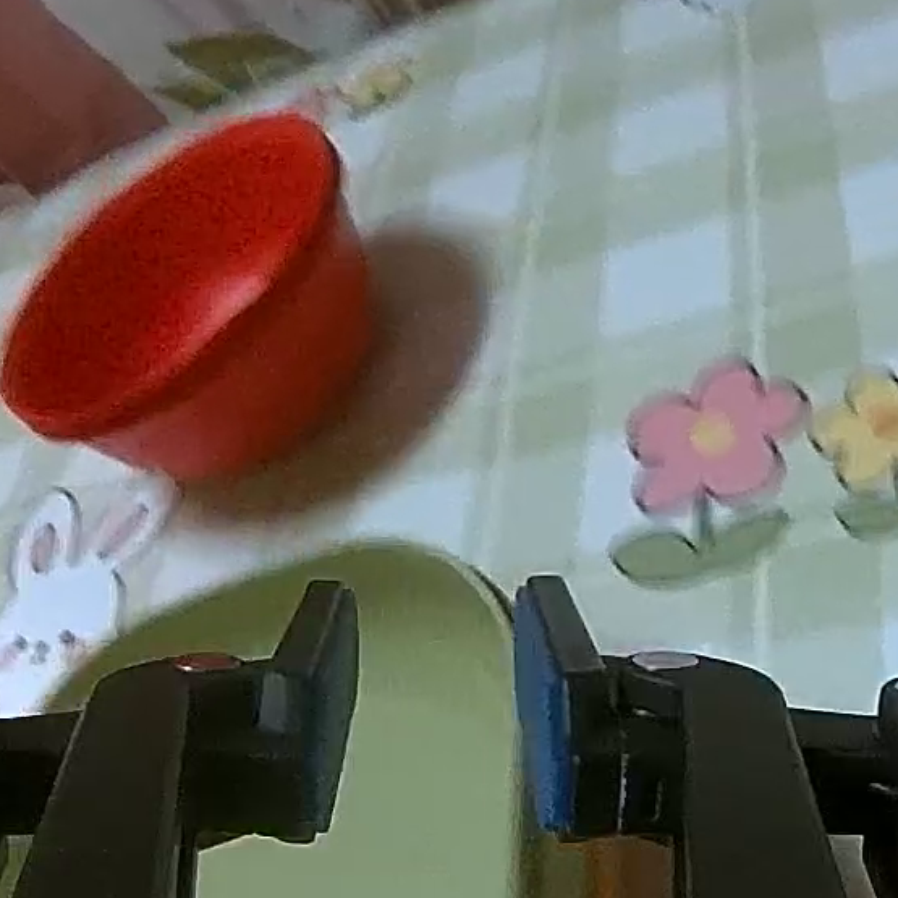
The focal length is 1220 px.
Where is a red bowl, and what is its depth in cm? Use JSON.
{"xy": [175, 298], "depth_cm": 38.2}
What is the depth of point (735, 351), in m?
0.272
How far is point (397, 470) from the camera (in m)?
0.311
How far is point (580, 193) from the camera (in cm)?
34.7
